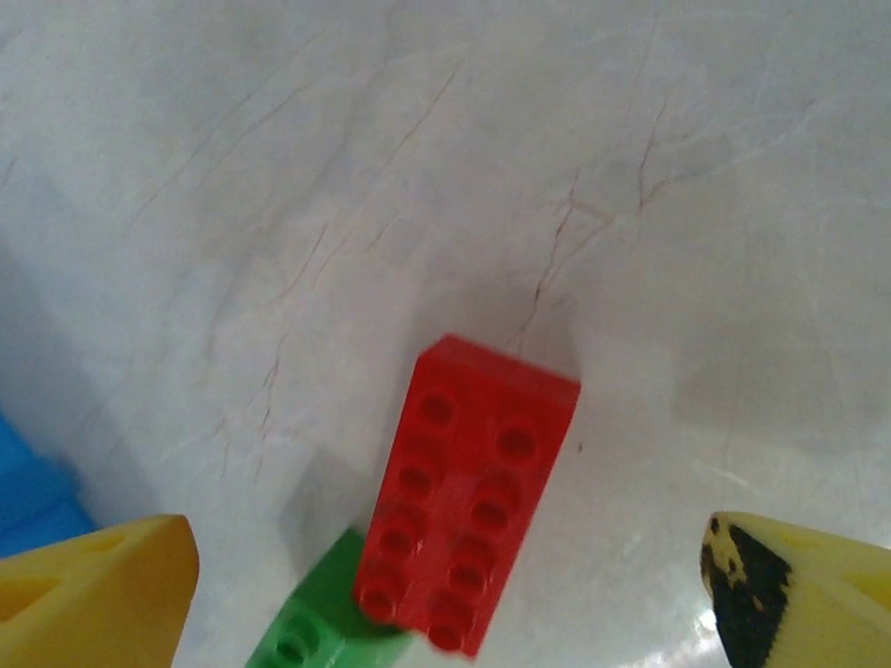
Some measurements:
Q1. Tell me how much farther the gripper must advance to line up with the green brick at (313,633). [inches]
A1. about 0.4 in

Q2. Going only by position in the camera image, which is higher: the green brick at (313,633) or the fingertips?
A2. the fingertips

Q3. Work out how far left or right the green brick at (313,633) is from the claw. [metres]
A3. 0.029 m left

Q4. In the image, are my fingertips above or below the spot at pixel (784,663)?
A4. above

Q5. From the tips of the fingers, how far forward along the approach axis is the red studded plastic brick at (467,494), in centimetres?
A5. about 1.5 cm

